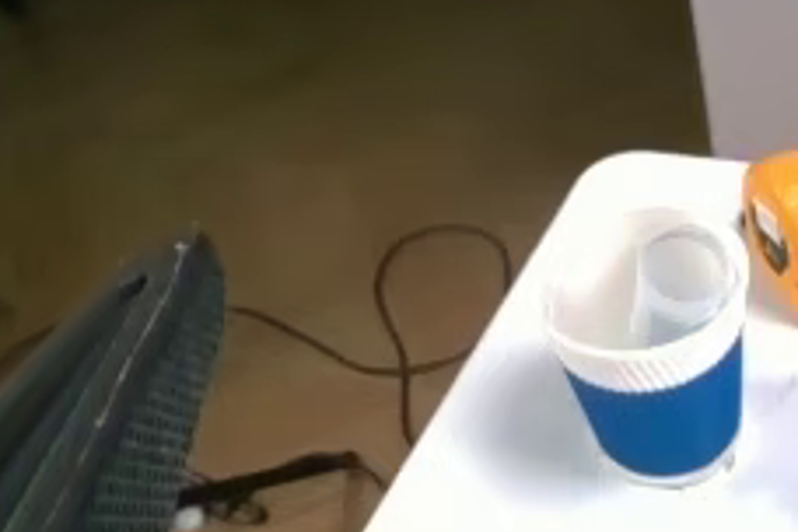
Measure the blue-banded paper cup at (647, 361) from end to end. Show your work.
Actual span ≈ 10.3 cm
Edges: (647, 211), (647, 481)
Span in pixels = 481 - 211 = 270 px
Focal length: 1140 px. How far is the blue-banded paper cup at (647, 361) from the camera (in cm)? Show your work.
Distance from the camera = focal length * actual span / span in pixels = 1140 * 10.3 / 270 = 43.5 cm
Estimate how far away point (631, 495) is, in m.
0.447
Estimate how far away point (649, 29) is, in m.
2.047
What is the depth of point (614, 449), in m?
0.437
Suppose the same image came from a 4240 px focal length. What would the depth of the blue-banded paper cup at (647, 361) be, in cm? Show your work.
Distance from the camera = focal length * actual span / span in pixels = 4240 * 10.3 / 270 = 161.7 cm
